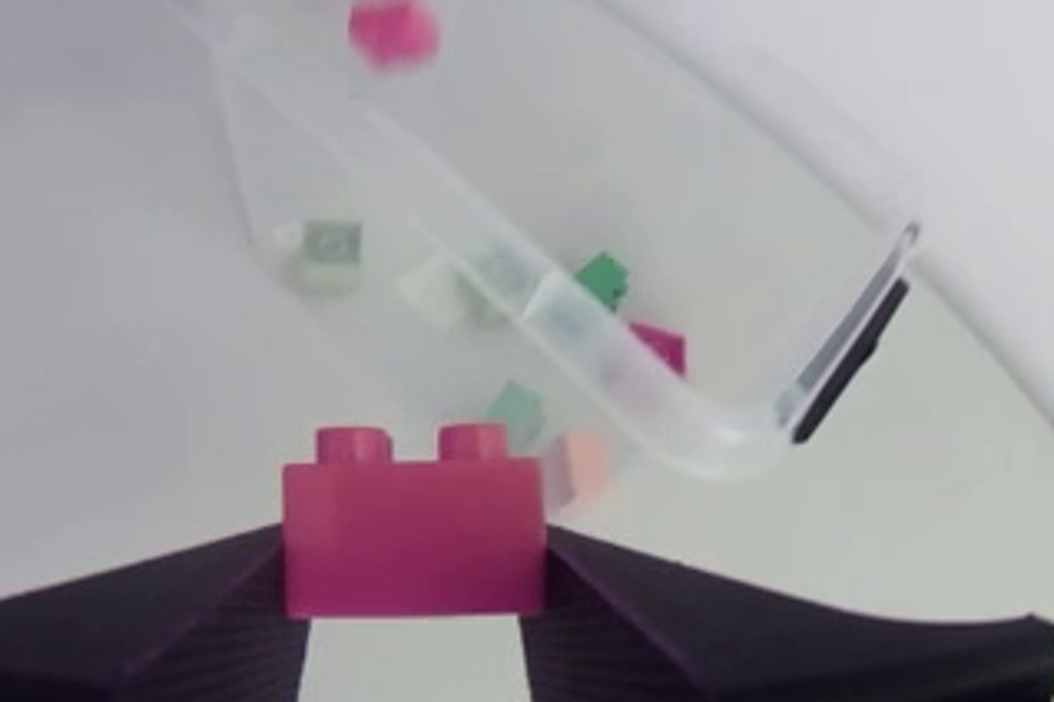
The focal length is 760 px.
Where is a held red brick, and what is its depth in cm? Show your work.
Location: (412, 524)
Edge pixels: (283, 521), (545, 521)
Apparent size = 545 - 283 = 262 px
Real size ≈ 3.1 cm
Depth = focal length · real size / apparent size = 760 · 3.1 / 262 = 9.0 cm
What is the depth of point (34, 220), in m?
0.400
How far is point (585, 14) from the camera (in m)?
0.337
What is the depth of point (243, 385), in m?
0.362
